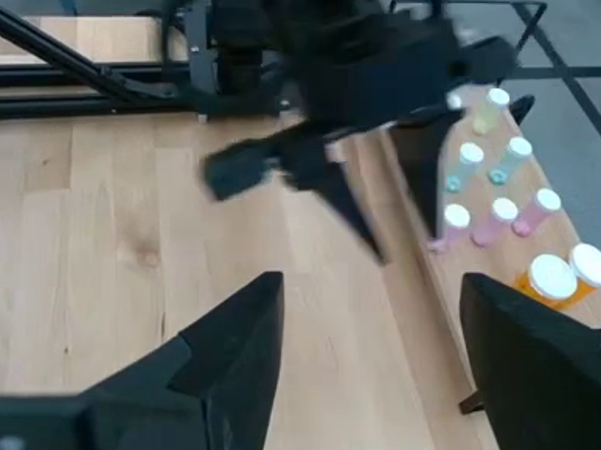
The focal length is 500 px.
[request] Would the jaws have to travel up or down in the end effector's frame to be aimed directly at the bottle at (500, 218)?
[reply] Move the gripper down.
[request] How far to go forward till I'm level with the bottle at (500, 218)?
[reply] 0.385 metres from the fingertips.
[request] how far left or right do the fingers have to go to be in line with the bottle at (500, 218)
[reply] Best guess: 0.172 metres right.
